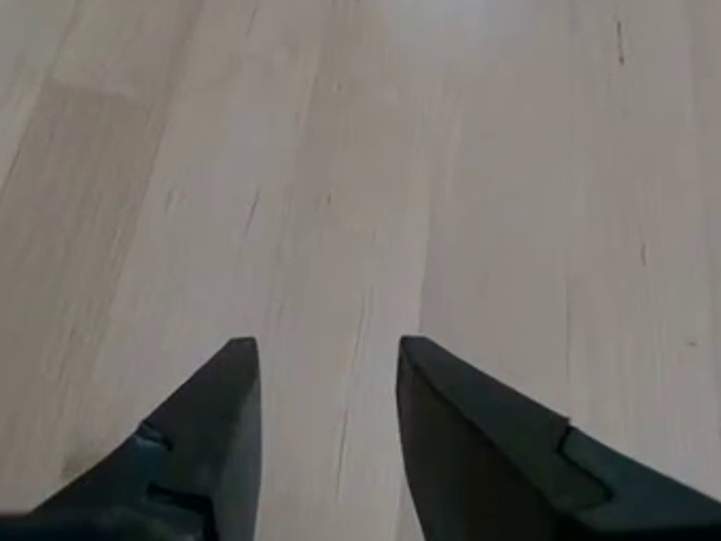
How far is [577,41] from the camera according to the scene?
278 millimetres

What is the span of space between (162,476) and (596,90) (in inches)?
9.74

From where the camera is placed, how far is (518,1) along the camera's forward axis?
0.282m

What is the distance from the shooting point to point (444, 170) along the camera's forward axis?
24.4cm

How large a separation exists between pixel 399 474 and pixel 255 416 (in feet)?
0.403

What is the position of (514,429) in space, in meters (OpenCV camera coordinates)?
(0.016, 0.017, 0.077)

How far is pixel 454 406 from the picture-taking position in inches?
3.30

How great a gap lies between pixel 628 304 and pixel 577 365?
0.029m

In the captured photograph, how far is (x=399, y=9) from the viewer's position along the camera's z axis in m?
0.270

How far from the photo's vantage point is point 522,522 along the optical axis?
0.069m

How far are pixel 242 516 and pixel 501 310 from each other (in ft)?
0.517

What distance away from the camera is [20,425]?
7.27 inches

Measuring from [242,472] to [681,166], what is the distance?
23.0 centimetres

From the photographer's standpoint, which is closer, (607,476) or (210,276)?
(607,476)

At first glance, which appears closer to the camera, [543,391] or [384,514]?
[384,514]

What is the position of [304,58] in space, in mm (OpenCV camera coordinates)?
(-21, -78, 253)

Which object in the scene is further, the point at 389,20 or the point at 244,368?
the point at 389,20

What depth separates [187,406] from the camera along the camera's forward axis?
0.258 ft

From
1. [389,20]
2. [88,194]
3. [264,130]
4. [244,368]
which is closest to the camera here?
[244,368]

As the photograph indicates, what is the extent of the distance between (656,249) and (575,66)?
0.252 ft

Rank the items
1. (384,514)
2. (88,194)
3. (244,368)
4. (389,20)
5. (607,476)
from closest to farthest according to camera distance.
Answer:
1. (607,476)
2. (244,368)
3. (384,514)
4. (88,194)
5. (389,20)

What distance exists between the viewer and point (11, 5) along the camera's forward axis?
241 mm

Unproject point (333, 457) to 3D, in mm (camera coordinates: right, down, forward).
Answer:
(-8, 53, 199)
